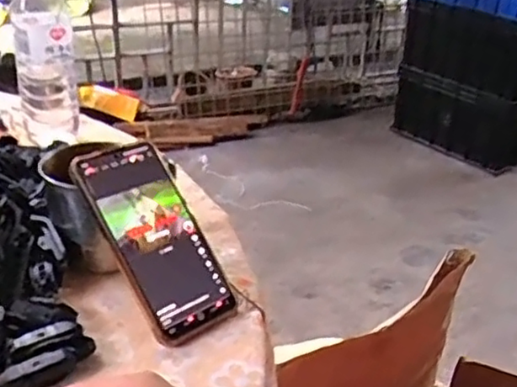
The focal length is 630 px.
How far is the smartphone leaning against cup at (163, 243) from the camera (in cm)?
52.2
